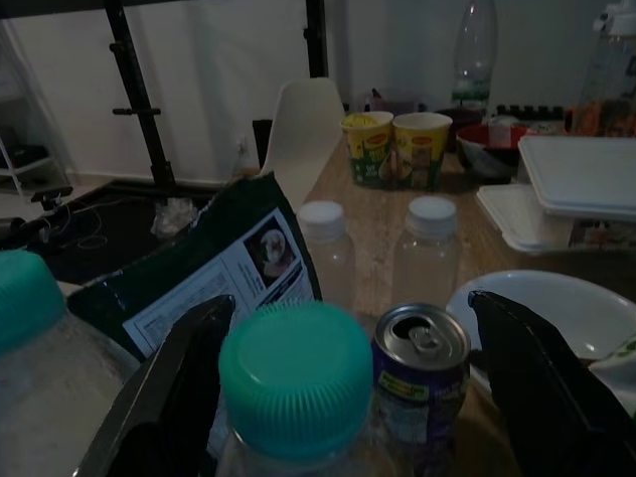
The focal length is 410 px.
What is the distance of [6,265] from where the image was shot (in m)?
0.11

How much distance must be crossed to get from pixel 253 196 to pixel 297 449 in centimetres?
17.6

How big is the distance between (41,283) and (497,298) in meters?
0.12

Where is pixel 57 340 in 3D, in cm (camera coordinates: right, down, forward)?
(-7.0, 2.7, 10.9)

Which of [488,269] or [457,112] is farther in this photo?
[457,112]

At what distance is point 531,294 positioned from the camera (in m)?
0.34

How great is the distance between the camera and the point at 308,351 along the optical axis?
3.06 inches

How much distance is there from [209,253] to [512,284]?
0.851 ft

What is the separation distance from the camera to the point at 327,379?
7.2cm

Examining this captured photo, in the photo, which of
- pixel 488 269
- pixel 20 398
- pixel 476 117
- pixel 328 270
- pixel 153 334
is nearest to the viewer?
pixel 20 398

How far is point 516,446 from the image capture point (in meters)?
0.09

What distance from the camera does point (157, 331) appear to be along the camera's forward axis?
17.7cm

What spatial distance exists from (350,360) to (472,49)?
0.81 metres

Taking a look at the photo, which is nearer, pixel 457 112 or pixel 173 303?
pixel 173 303

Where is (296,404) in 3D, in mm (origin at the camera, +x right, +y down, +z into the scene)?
(-4, 28, 70)

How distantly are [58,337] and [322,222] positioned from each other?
0.20 m

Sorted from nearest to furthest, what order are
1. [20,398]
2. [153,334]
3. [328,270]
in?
[20,398], [153,334], [328,270]

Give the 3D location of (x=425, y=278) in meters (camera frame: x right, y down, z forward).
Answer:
(0.083, 0.031, 0.317)

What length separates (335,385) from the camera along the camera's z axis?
7.2 cm

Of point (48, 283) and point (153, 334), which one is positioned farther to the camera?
point (153, 334)

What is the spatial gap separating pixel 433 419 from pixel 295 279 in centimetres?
10.9

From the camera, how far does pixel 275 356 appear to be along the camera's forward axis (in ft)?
0.25

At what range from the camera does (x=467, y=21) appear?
73.8cm
